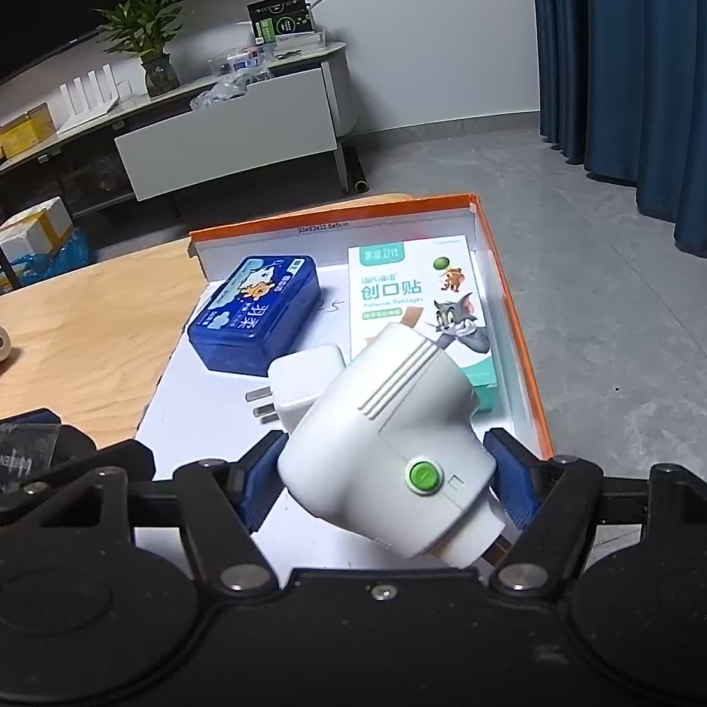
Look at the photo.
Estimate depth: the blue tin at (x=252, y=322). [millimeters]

273 mm

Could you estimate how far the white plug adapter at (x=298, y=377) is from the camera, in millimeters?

238 mm

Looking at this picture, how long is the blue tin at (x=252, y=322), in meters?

0.098 m

